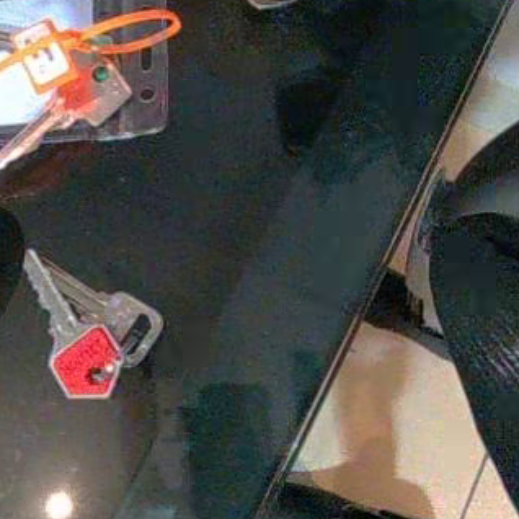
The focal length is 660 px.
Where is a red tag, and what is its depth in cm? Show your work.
Position in the image: (85, 368)
Edge pixels: (63, 386), (118, 349)
Size in the image = sqrt((118 - 63)**2 + (386 - 349)**2) = 66 px
Actual size ~ 2.1 cm
Depth = focal length * actual size / size in the image = 660 * 2.1 / 66 = 21.0 cm
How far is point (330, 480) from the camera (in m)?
0.803
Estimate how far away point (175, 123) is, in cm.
23.3
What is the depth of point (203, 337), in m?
0.213
